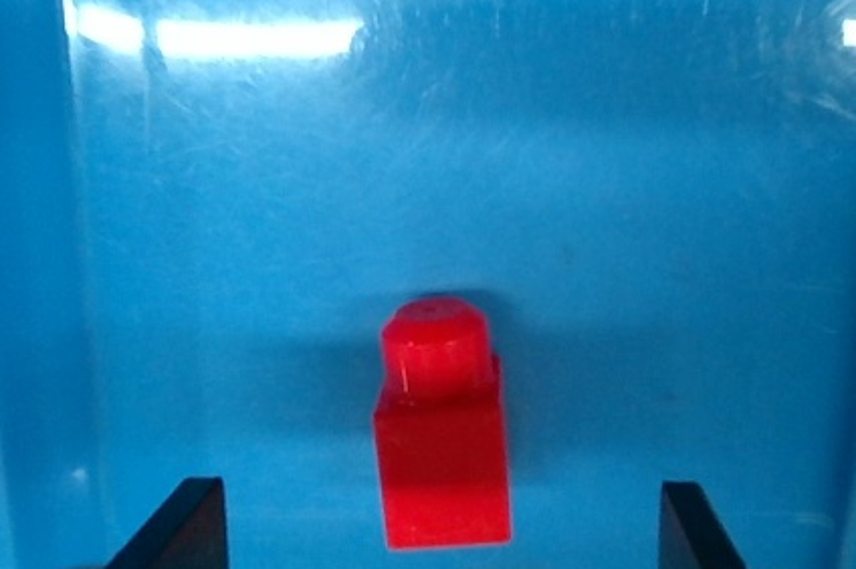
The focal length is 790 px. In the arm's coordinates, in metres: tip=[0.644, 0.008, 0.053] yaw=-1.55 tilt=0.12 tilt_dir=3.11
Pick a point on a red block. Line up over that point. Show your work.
Red block: pixel (437, 420)
Where the gripper would land: (447, 481)
Error right in the picture ≈ -0.003 m
Error up in the picture ≈ 0.016 m
Picture right, in the arm's axes = (cos(yaw), sin(yaw)) = (cos(-1.55), sin(-1.55)) = (0.021, -1.000)
Picture up, in the arm's axes = (-sin(yaw), cos(yaw)) = (1.000, 0.021)
Move = error right × picture right + error up × picture up = -0.003 × (0.021, -1.000) + 0.016 × (1.000, 0.021) = (0.016, 0.003) m
Target = tip + move = (0.644, 0.008) + (0.016, 0.003) = (0.660, 0.011) m
Length of the move = √(0.016² + 0.003²) = 0.016 m
Lined up before moving (within 0.02 m)? 0.016 < 0.02, so yes
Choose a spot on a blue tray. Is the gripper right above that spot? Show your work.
Blue tray: pixel (701, 71)
Where the gripper would land: (447, 481)
Error right in the picture ≈ 0.065 m
Error up in the picture ≈ 0.094 m
Picture right, in the arm's axes = (cos(yaw), sin(yaw)) = (cos(-1.55), sin(-1.55)) = (0.021, -1.000)
Picture up, in the arm's axes = (-sin(yaw), cos(yaw)) = (1.000, 0.021)
Move = error right × picture right + error up × picture up = 0.065 × (0.021, -1.000) + 0.094 × (1.000, 0.021) = (0.095, -0.063) m
Target = tip + move = (0.644, 0.008) + (0.095, -0.063) = (0.739, -0.055) m
Length of the move = √(0.095² + (-0.063)²) = 0.114 m
Lined up (within 0.02 m)? 0.114 ≥ 0.02, so no
